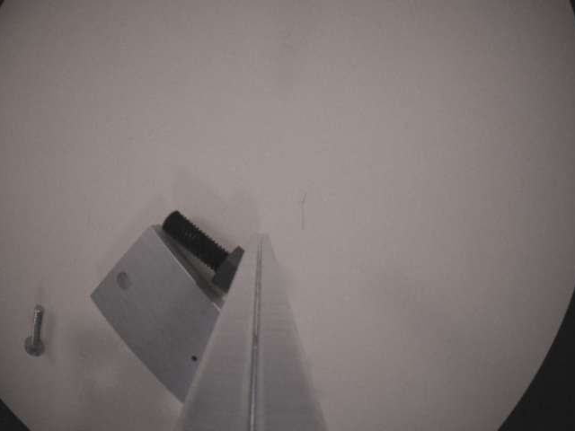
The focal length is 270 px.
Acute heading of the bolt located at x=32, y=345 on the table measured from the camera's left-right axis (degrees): 58
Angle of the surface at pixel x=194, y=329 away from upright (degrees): 90
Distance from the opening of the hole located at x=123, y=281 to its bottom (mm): 4
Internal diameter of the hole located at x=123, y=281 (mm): 13
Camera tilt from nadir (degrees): 3
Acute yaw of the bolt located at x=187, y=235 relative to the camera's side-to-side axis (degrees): 37
